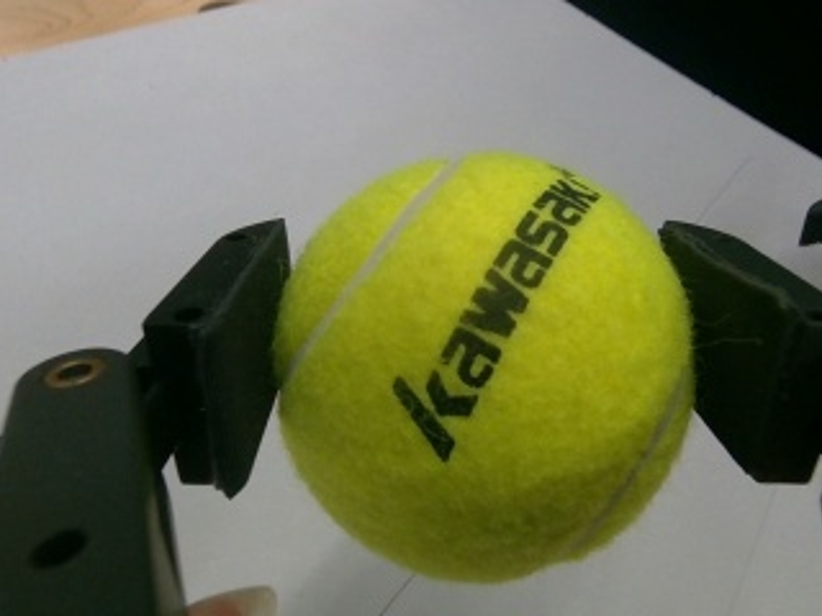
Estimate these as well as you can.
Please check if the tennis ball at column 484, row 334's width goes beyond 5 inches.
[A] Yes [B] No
[B] No
